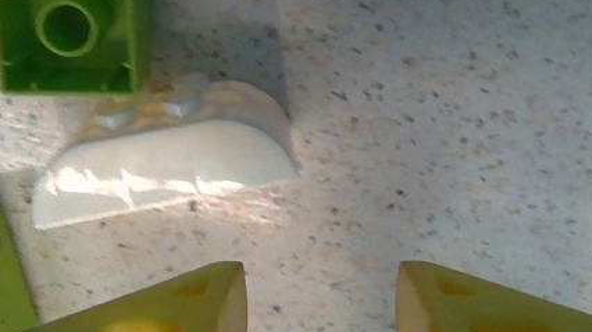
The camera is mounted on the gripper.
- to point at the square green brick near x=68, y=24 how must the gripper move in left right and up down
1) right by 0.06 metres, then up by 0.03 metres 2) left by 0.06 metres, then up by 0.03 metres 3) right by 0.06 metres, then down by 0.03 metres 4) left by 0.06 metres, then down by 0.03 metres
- 2)
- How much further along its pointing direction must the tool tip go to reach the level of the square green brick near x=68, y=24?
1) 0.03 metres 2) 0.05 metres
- 2)
